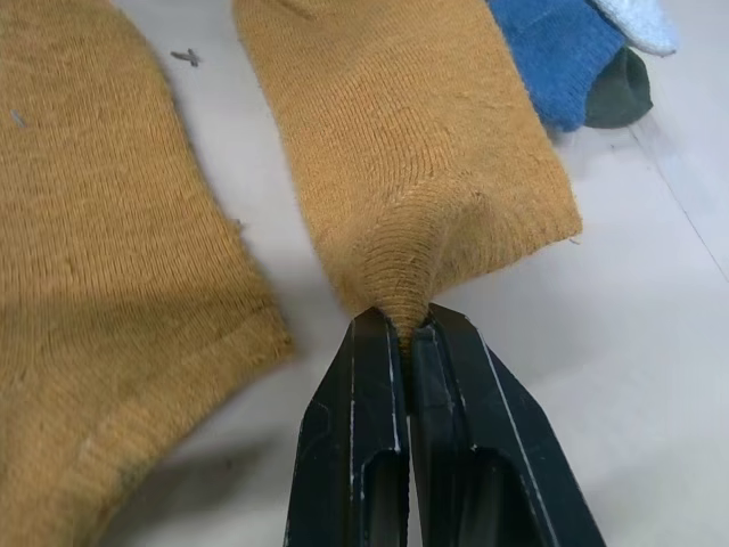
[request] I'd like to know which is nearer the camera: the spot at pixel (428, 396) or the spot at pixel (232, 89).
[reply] spot at pixel (428, 396)
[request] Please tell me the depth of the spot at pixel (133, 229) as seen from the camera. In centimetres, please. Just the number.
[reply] 10.3
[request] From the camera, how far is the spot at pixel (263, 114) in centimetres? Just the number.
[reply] 14.3
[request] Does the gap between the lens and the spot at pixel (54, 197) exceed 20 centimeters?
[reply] No.
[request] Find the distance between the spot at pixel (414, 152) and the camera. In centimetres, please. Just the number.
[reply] 10.3
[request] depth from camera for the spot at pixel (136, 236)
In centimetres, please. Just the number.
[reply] 10.3
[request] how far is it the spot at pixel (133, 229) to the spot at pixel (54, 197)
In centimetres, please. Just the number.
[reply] 1.8
